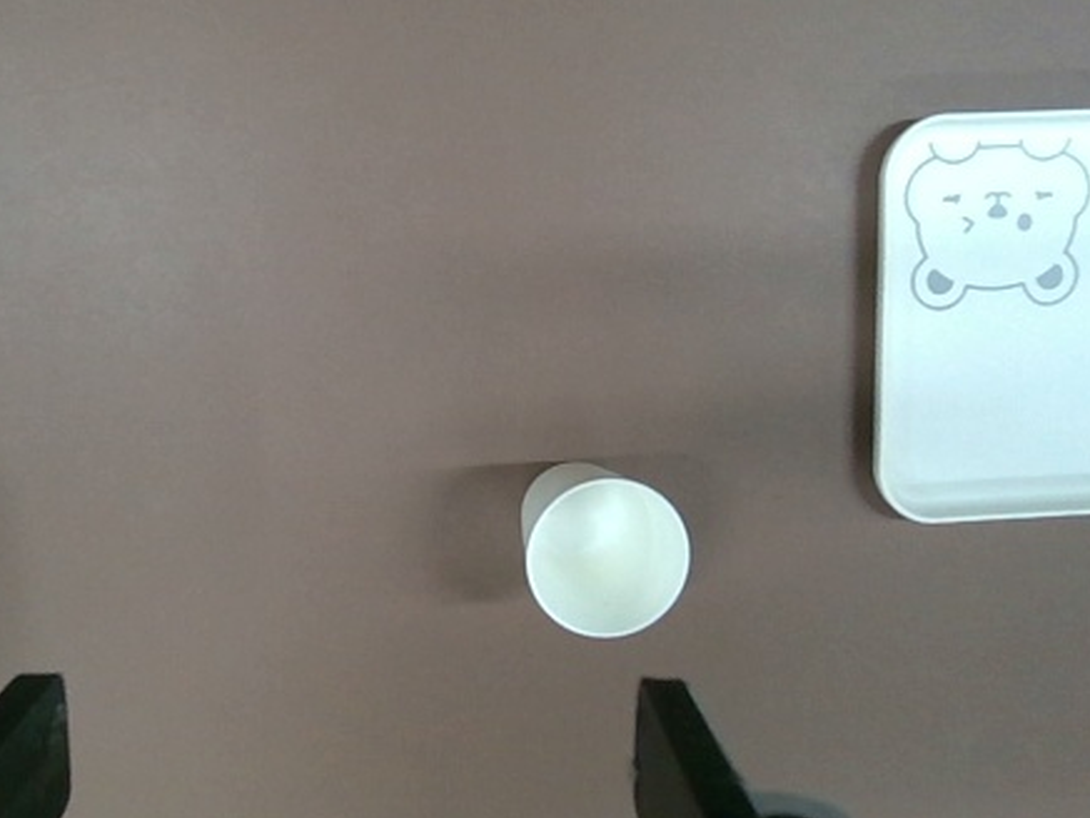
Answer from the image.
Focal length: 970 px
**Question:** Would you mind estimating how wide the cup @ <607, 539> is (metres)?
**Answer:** About 0.075 m, judging by the image.

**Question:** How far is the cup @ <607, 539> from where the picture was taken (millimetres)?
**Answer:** Maybe 462 mm.

